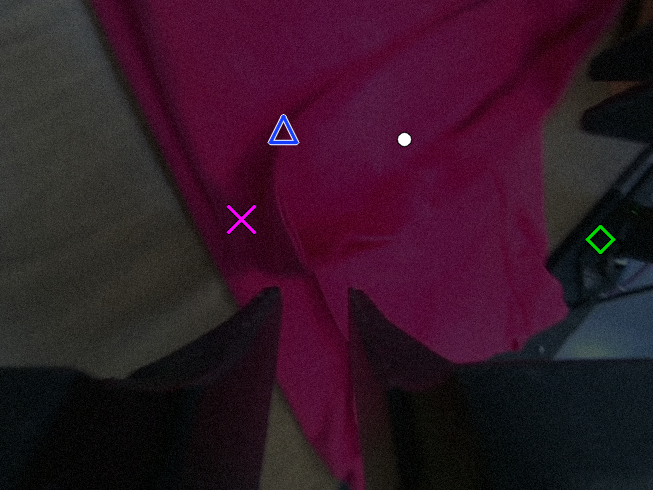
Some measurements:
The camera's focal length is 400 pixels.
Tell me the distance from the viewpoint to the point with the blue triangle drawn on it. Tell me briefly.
Somewhere near 16.3 cm.
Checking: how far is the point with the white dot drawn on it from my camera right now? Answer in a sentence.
It's roughly 19.7 cm from the lens.
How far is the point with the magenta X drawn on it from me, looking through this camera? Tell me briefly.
About 16.1 cm.
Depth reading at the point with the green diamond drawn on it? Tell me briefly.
42.3 cm from the camera.
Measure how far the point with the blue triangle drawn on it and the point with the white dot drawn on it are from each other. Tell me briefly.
Around 6.6 cm, point to point.
